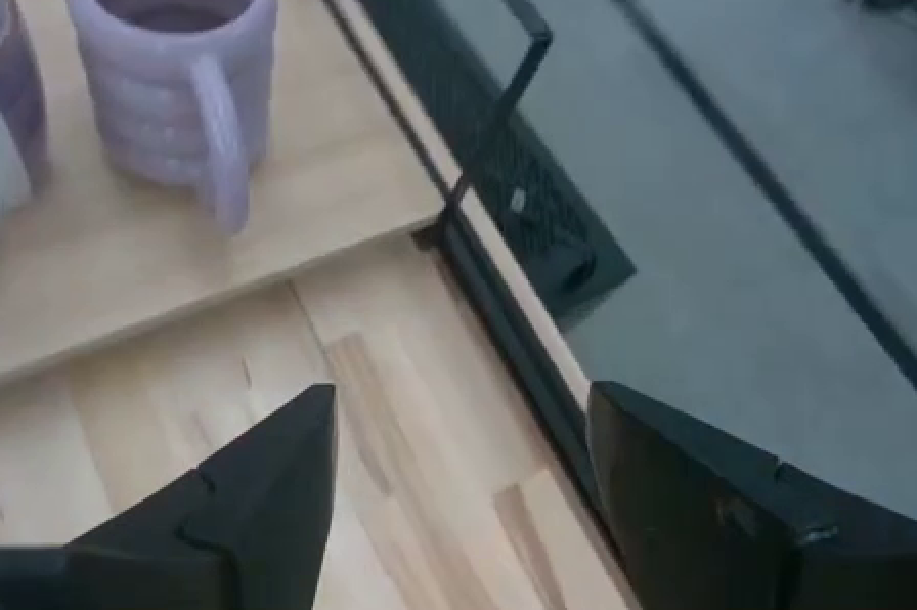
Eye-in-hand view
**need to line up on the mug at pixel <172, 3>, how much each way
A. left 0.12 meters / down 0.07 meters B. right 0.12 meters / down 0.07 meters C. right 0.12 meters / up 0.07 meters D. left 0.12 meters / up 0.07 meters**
D

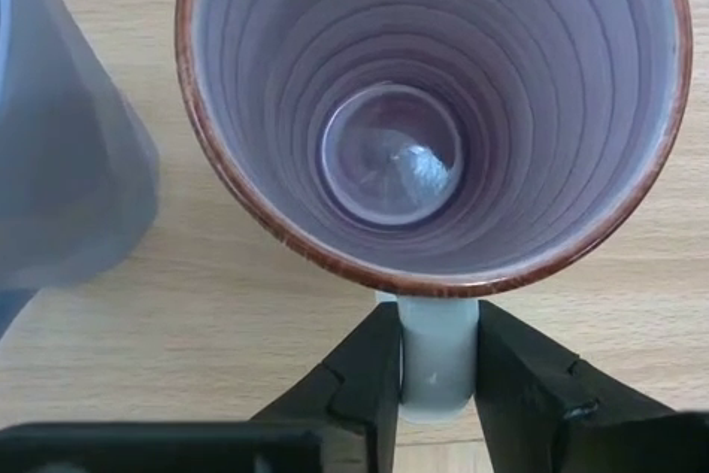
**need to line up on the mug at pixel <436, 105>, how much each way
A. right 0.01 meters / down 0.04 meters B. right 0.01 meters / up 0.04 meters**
B

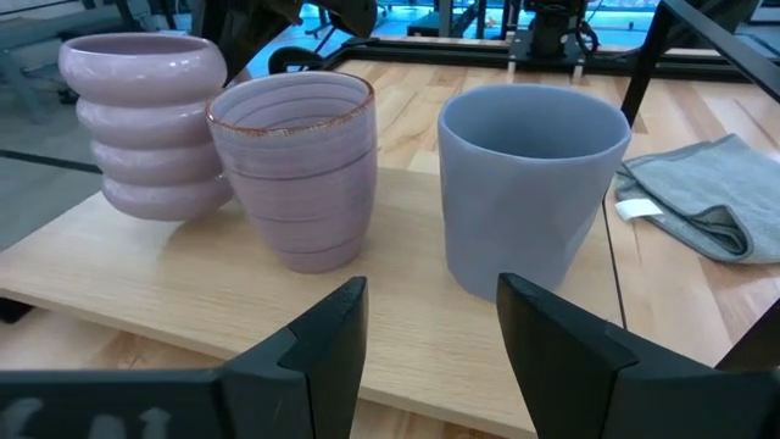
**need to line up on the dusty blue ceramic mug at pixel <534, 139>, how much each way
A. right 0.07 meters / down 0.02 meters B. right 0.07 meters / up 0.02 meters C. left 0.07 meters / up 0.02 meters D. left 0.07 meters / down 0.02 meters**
B

